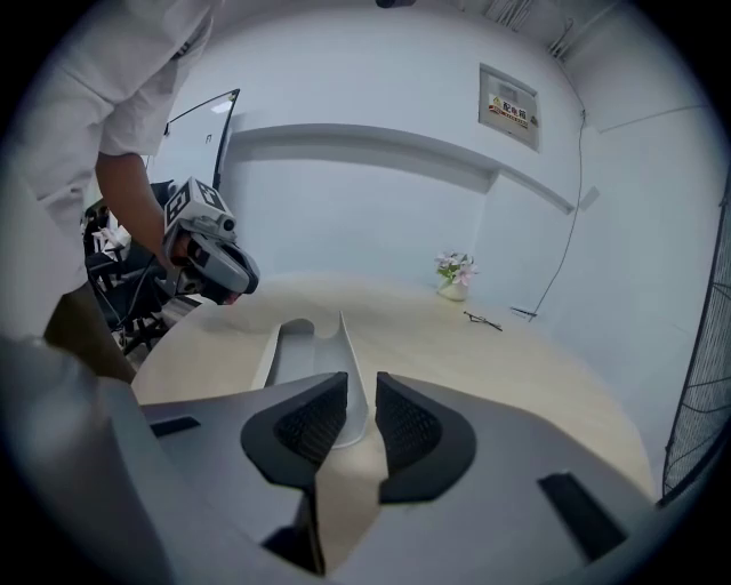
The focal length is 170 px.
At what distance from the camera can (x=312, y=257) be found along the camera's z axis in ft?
3.72

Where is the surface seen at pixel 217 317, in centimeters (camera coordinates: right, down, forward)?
(-25.7, 4.8, 24.6)

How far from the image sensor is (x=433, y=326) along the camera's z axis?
389mm

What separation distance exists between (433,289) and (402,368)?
580 mm

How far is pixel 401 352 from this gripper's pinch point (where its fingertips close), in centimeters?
19.0

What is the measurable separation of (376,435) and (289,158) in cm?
140.2

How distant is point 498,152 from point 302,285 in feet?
4.13

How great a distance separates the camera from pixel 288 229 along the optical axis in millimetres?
1087

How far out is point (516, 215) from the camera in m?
0.84

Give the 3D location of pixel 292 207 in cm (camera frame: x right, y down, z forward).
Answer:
(-48.1, -55.0, 104.2)

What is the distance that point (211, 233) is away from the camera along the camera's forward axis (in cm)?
18.4

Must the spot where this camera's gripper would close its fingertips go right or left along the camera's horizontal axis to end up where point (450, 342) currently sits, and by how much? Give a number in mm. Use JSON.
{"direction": "right", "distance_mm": 187}

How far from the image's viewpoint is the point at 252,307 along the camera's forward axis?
305 millimetres

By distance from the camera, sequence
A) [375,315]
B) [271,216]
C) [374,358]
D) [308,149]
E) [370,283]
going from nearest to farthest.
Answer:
[374,358] → [375,315] → [370,283] → [308,149] → [271,216]

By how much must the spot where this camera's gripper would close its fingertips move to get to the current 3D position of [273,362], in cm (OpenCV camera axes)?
(-10.5, 3.7, 8.2)

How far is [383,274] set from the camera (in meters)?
1.13

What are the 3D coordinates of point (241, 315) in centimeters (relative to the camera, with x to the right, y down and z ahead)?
(-22.0, 4.7, 26.9)

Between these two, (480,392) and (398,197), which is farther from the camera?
(398,197)

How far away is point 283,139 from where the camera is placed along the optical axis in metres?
0.90

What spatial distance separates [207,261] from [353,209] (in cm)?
99.5

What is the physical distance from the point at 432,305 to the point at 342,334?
0.35m

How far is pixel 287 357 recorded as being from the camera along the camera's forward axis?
7.96 inches

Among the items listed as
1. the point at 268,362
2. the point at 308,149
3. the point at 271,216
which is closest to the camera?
the point at 268,362

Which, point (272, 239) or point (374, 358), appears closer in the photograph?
point (374, 358)

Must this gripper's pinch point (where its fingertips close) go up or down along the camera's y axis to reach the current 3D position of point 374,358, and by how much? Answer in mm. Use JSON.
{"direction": "down", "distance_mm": 50}

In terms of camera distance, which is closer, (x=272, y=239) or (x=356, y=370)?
(x=356, y=370)

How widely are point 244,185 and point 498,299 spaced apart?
1.99 m
